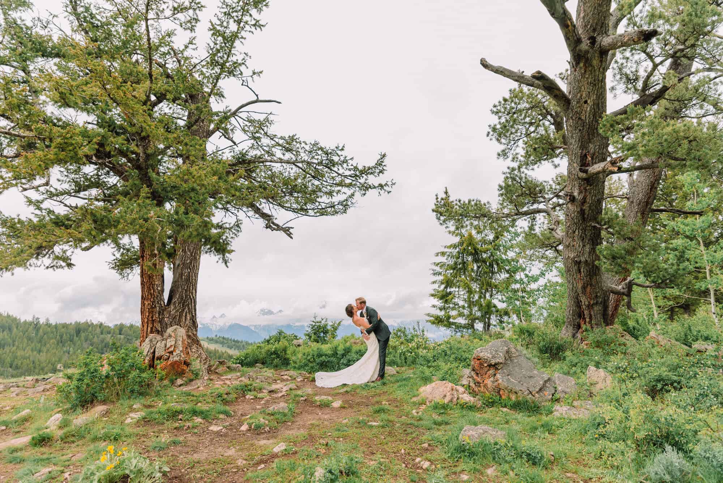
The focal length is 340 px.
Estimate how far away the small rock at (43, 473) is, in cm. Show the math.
Edge pixels: (35, 478), (52, 467)
Actual size ≈ 23.9 cm
Size in the image = √((52 - 35)² + (478 - 467)²) = 20 px
Depth = focal length · actual size / size in the image = 340 · 23.9 / 20 = 406.3 cm
